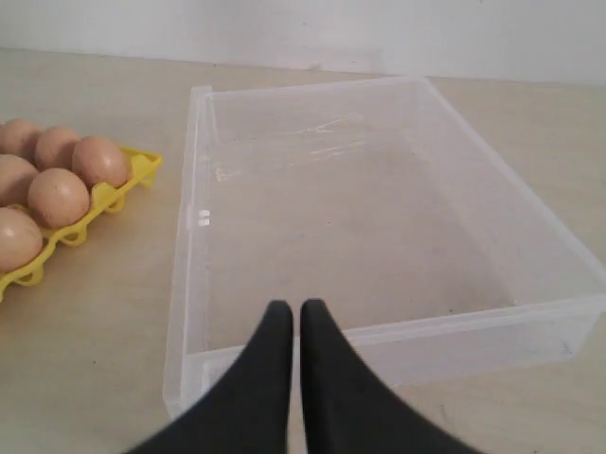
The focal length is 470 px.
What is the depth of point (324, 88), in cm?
50.2
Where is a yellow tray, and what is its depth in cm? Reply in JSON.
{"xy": [108, 199], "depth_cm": 40.4}
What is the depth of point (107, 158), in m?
0.404
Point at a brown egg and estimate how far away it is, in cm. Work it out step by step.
Position in the image: (58, 198)
Endpoints: (44, 170), (70, 223)
Apparent size = √((70 - 44)² + (223 - 170)²) = 59 px
Actual size ≈ 4.6 cm
Distance = focal length · actual size / apparent size = 470 · 4.6 / 59 = 36.6 cm
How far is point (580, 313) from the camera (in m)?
0.259
